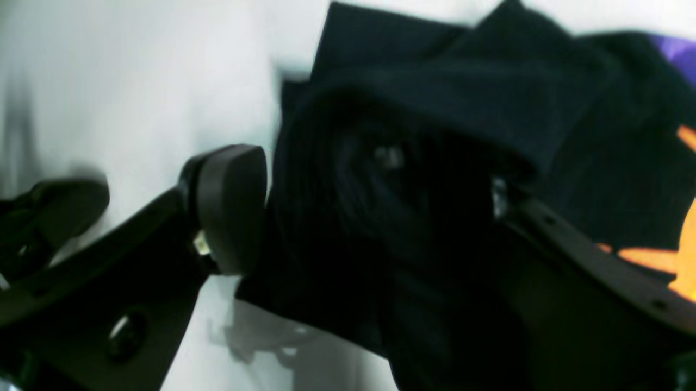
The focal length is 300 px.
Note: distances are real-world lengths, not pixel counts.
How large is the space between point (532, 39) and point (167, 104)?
0.236m

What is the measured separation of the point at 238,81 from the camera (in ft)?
0.660

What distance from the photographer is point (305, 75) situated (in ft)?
0.612

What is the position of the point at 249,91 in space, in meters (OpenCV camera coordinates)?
(-0.066, -0.070, 0.198)

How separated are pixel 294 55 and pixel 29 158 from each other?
9.73 inches

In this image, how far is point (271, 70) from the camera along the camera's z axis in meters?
0.194

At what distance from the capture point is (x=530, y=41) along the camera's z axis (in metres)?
0.155

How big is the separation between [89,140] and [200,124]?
0.104 m

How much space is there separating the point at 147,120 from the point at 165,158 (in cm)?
3.4

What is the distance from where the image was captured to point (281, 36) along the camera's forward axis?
19.4cm

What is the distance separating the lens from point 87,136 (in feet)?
0.762

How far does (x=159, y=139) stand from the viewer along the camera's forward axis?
0.216 metres

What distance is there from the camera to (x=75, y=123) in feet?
0.775

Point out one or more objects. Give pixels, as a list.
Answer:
- black T-shirt [446,109]

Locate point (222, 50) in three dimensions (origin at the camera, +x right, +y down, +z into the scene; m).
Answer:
(-0.087, -0.101, 0.206)
